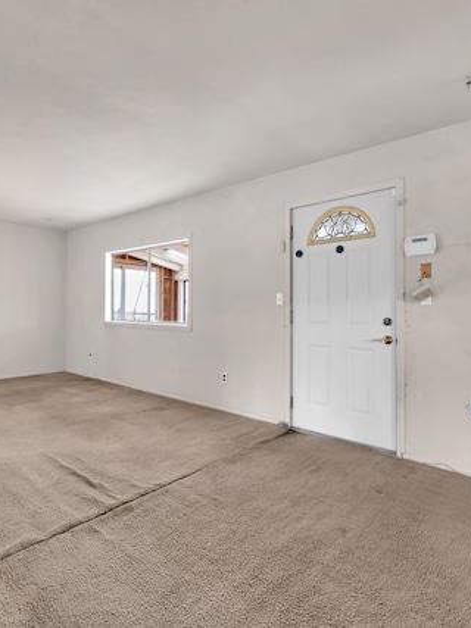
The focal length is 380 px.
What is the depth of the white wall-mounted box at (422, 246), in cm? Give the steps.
Edge pixels: (404, 246), (437, 243)
Actual span ≈ 25.4 cm
Span in the image = sqrt((437 - 404)^2 + (246 - 243)^2) = 33 px
Distance from the camera = focal length * actual span / span in the image = 380 * 25.4 / 33 = 292.5 cm
